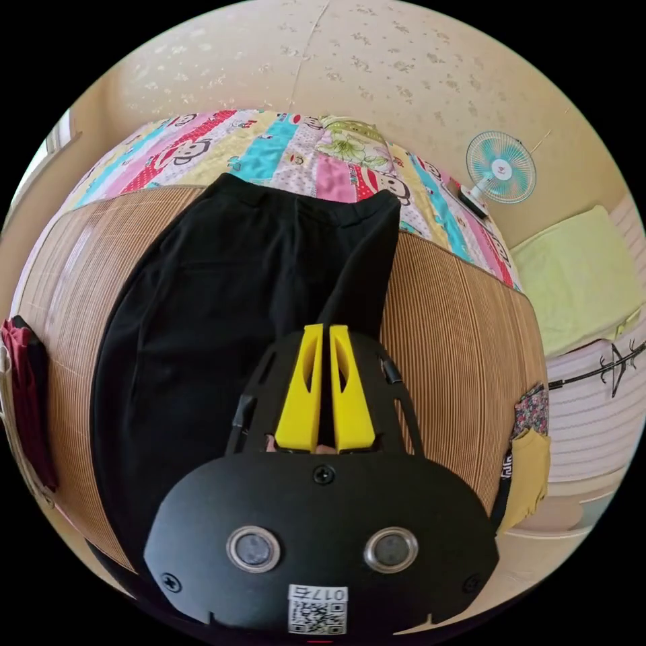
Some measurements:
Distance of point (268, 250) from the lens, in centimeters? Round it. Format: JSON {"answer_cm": 27}
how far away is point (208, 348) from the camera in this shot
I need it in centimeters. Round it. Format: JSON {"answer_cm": 21}
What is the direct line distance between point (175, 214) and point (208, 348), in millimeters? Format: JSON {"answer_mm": 281}
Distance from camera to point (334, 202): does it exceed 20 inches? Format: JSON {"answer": false}
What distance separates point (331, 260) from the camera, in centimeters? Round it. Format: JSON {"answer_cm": 31}
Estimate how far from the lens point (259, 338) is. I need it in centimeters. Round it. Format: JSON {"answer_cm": 23}
